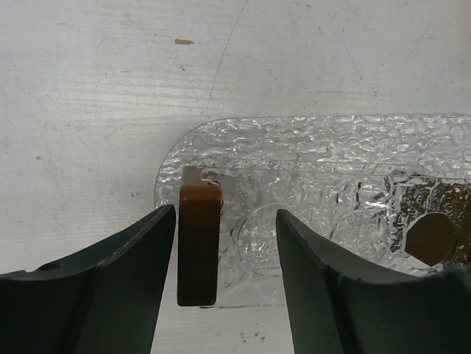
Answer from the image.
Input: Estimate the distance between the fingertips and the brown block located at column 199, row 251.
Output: 2.9 cm
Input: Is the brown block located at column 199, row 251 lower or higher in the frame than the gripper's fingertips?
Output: lower
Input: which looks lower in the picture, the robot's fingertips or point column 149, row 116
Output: the robot's fingertips
